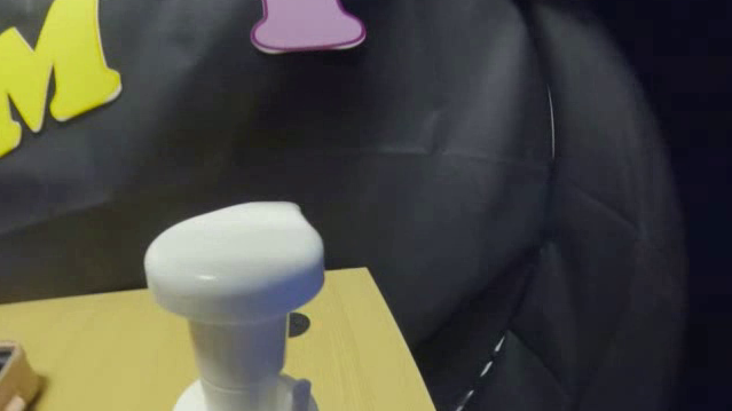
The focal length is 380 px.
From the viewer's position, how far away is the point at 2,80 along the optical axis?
42.7cm

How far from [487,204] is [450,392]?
0.561 meters

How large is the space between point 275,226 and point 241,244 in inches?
0.41

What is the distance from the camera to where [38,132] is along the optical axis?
0.472 meters

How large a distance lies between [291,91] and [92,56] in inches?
13.21

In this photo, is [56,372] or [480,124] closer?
[56,372]

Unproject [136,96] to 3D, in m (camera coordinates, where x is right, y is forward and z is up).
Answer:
(-0.330, 0.506, 0.226)

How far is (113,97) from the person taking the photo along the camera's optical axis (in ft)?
1.629

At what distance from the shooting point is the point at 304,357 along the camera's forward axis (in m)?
0.407

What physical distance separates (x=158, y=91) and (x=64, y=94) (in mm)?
175

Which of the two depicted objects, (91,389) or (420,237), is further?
(420,237)

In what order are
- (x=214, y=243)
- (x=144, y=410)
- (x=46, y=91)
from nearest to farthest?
(x=214, y=243)
(x=144, y=410)
(x=46, y=91)

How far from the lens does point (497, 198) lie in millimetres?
698

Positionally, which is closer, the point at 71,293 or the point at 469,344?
the point at 71,293

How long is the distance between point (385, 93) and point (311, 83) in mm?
116

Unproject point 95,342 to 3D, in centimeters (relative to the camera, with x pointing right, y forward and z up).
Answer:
(-37.8, 39.6, -20.2)

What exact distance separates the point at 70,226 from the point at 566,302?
0.957 meters

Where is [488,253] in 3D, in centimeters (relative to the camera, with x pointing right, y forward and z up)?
(24.8, 72.9, -8.9)

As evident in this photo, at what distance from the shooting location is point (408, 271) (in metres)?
0.703

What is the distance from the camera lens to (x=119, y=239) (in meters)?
0.560

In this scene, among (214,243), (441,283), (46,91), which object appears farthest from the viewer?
(441,283)

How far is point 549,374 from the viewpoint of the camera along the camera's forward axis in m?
0.675

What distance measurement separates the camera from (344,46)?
1.820 feet
